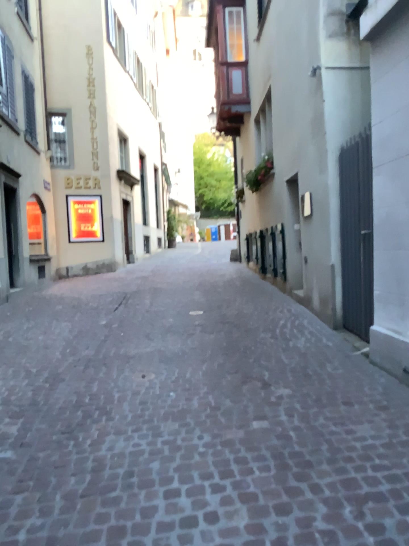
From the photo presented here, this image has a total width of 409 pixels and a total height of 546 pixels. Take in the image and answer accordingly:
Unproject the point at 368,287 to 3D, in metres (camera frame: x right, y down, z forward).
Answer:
(1.55, 0.20, 4.23)

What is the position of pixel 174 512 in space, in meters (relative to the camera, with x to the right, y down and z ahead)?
(-0.14, 1.14, 2.11)

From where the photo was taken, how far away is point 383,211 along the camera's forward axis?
3.72m

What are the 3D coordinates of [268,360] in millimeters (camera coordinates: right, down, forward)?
(607, 874, 4227)

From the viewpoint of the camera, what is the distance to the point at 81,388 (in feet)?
12.5

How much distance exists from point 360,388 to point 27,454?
92.7 inches

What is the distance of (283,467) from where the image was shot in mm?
2396

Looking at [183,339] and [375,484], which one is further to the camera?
[183,339]

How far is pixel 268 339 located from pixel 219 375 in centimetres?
123

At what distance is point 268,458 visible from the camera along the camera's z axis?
2486 mm

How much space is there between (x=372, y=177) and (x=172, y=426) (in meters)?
2.64

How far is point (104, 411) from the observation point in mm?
3352

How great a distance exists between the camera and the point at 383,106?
11.9 ft

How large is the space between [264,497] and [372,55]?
11.4 ft

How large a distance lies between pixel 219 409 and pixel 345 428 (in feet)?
2.83

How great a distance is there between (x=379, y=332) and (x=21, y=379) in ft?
10.3

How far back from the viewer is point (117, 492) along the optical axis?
7.50 ft

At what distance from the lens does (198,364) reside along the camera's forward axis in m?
4.18

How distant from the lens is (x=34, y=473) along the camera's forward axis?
8.32ft
